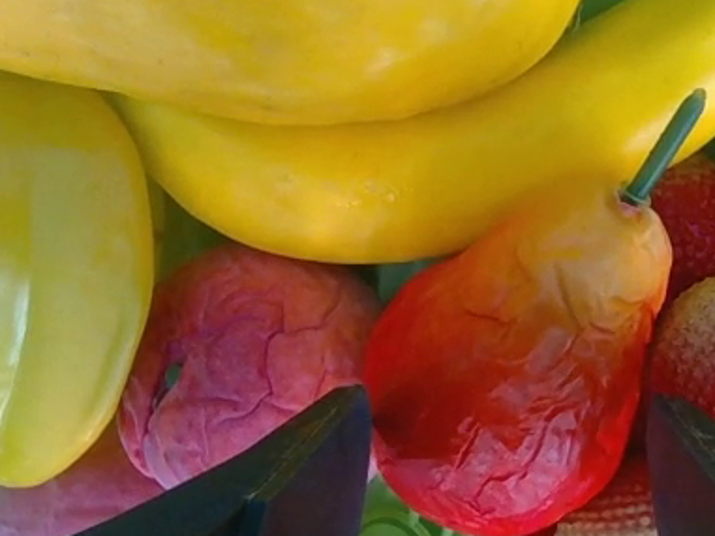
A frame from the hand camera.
What distance separates the point at 537,343 from the camera? Answer in a sentence.

The point at 537,343 lies at roughly 5.2 in from the camera.

What is the depth value of the point at 278,147? Answer in a sentence.

Seen from the camera, the point at 278,147 lies at a depth of 6.5 in.

Where along the depth axis is the point at 676,416, counting from the camera? Answer in a sentence.

The estimated depth of the point at 676,416 from the camera is 4.5 in.

Which is nearest the camera out of the point at 567,327 and the point at 160,218? Answer in a sentence.

Looking at the point at 567,327 and the point at 160,218, the camera sits closer to the point at 567,327.

Using depth, how far is the point at 188,145 from the point at 676,416? Answer in a sentence.

The straight-line distance between the point at 188,145 and the point at 676,416 is 4.3 in.

If I'm looking through this camera, how far away is the point at 188,145? Answer in a sentence.

Along the camera's viewing axis, the point at 188,145 is 6.7 in out.

What's the z-distance of the point at 173,173 from the camera? Answer in a sentence.

In this image, the depth of the point at 173,173 is roughly 6.9 in.

